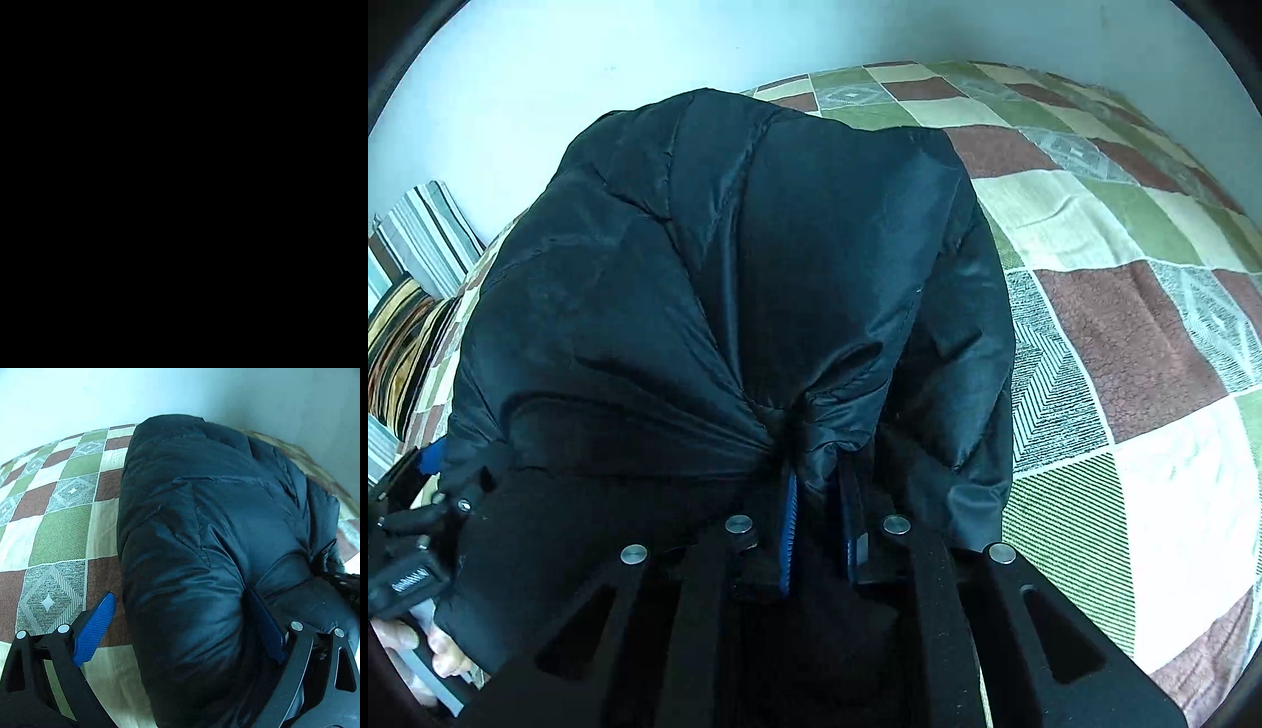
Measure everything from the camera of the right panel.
Depth to the puffy black quilted jacket at pixel x=725, y=291, please. Answer in centimeters. Answer: The picture puts the puffy black quilted jacket at pixel x=725, y=291 at a depth of 12.1cm.
For this photo, is pixel x=730, y=231 or pixel x=913, y=112 closer to the camera? Answer: In this photo, of pixel x=730, y=231 and pixel x=913, y=112, the one closer to the camera is pixel x=730, y=231.
Which object lies further away from the lens, pixel x=1034, y=596 or pixel x=980, y=133? Answer: Between pixel x=1034, y=596 and pixel x=980, y=133, the one lying at greater depth is pixel x=980, y=133.
Determine whether pixel x=734, y=419 is positioned at a distance of less than 20cm from the camera. Reply YES or NO. Answer: YES
Now find how far pixel x=1034, y=596 is from pixel x=980, y=133. Answer in centimeters. Answer: The direct distance between pixel x=980, y=133 and pixel x=1034, y=596 works out to 37.2cm.
what depth is pixel x=813, y=435 at
Answer in centimeters. Answer: The estimated depth of pixel x=813, y=435 from the camera is 11.3cm.
How far is pixel x=688, y=399 from me, looking through this camera? Answer in centimeters. Answer: Pixel x=688, y=399 appears at a camera distance of 11.4cm.
